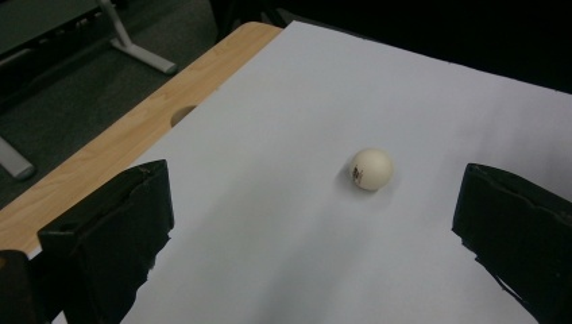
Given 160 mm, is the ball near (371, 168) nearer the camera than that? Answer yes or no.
No.
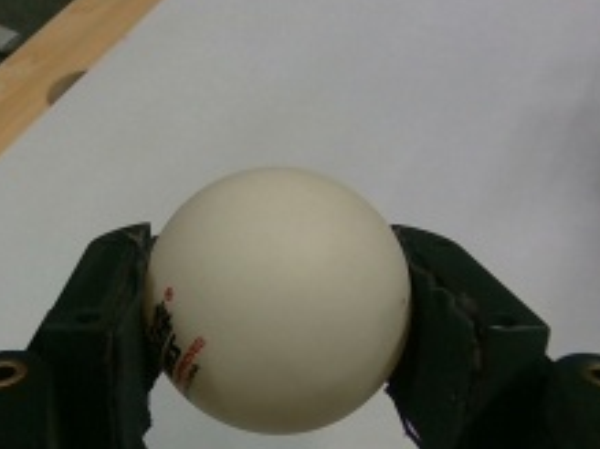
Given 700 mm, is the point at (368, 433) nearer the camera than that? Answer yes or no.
Yes.
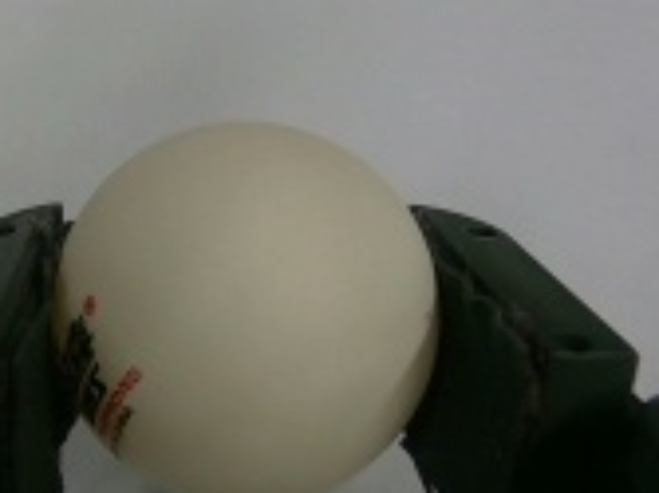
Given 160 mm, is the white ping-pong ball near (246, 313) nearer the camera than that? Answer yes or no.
Yes.
